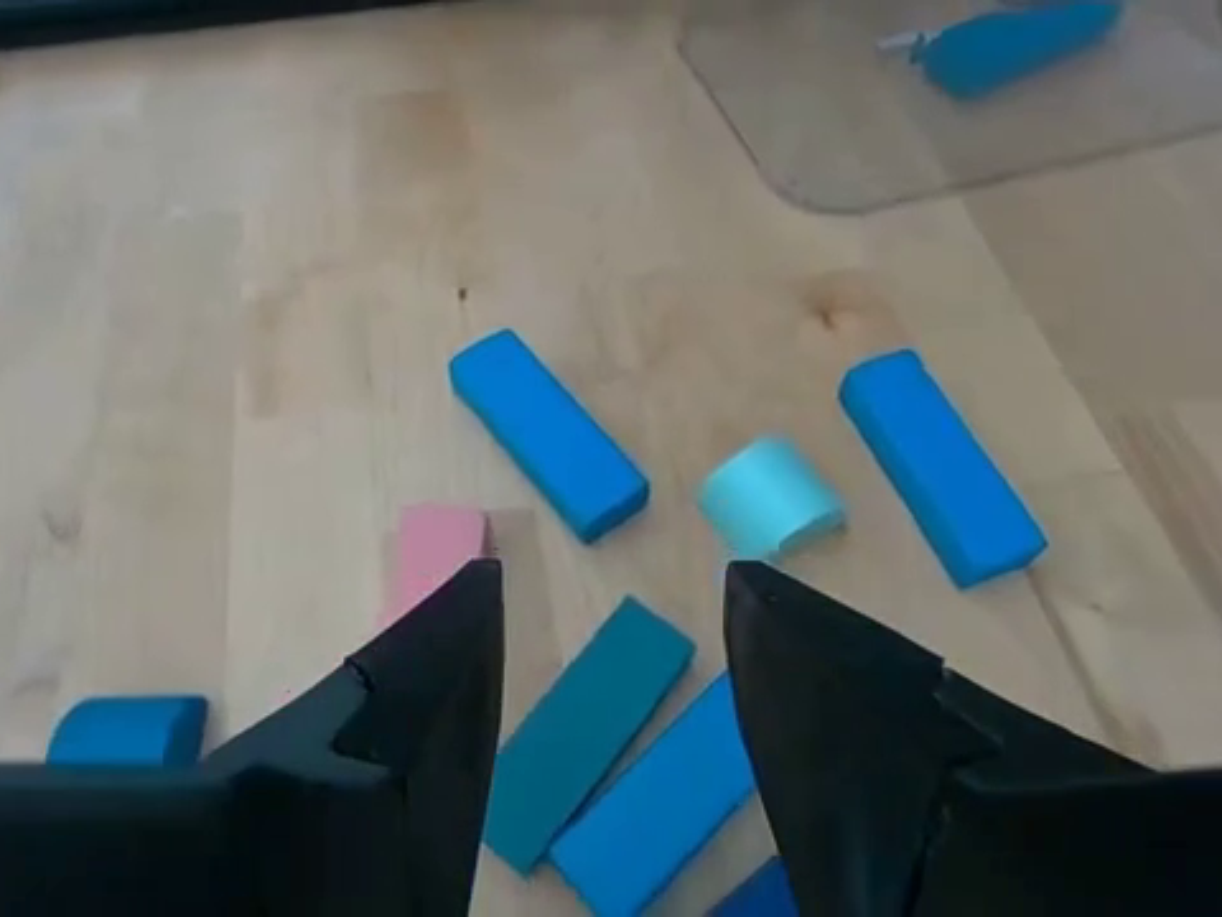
A bar sliding in from the right side of the image would reach which one last, the pink block at (441, 531) or the blue cylinder at (770, 505)? -> the pink block
To approach the blue cylinder at (770, 505) from the side away from the pink block at (441, 531), do I come in from the right or left, in the camera view? -> right
